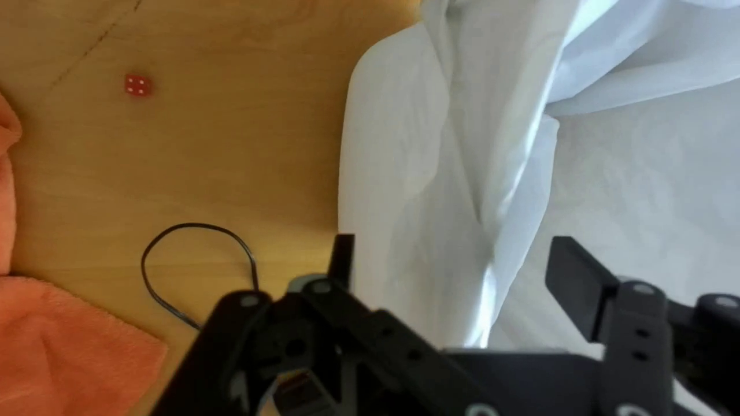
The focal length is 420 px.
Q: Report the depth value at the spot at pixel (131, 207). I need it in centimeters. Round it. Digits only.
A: 36
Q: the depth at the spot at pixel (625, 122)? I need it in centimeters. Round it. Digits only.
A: 30
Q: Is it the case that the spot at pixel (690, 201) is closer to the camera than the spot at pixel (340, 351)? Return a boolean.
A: False
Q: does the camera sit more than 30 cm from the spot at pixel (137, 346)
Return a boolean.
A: True
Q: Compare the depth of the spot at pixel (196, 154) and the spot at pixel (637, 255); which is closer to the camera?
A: spot at pixel (637, 255)
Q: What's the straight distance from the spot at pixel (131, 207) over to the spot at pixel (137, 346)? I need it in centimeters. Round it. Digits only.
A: 13
